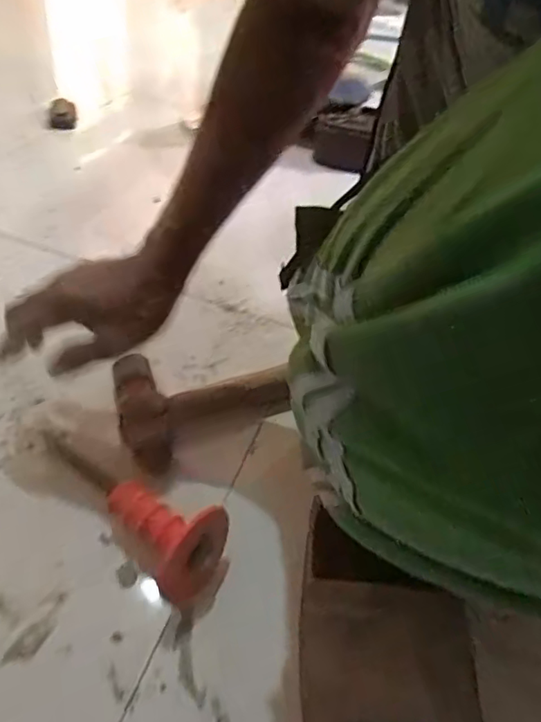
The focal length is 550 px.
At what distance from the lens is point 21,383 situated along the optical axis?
0.582 metres

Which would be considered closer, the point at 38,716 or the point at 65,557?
the point at 38,716

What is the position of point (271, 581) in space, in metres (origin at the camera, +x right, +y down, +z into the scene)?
(0.000, 0.177, 0.463)

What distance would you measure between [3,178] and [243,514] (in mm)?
804

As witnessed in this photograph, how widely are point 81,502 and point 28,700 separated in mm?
148

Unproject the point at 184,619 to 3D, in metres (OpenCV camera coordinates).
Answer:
(-0.066, 0.195, 0.439)

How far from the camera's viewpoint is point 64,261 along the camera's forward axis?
2.429 ft

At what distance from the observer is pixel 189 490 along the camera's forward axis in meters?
0.508

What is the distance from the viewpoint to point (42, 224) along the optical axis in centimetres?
80.2

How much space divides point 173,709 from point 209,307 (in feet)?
1.422

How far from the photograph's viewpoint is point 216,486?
51.6cm

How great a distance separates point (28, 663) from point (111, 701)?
2.62 inches

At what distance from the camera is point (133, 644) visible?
0.425 meters

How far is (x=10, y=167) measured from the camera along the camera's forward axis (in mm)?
978

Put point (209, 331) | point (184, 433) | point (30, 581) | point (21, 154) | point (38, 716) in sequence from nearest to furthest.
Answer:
point (38, 716)
point (30, 581)
point (184, 433)
point (209, 331)
point (21, 154)

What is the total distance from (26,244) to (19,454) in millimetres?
360

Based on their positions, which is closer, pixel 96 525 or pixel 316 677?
pixel 316 677

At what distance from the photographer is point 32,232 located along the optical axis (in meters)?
0.789

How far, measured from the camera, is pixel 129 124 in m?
1.123

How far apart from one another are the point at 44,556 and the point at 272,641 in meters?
0.195

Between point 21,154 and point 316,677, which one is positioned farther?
point 21,154

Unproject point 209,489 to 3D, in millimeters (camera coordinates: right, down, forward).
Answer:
(-56, 115, 513)

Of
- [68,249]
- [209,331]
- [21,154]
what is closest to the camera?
[209,331]
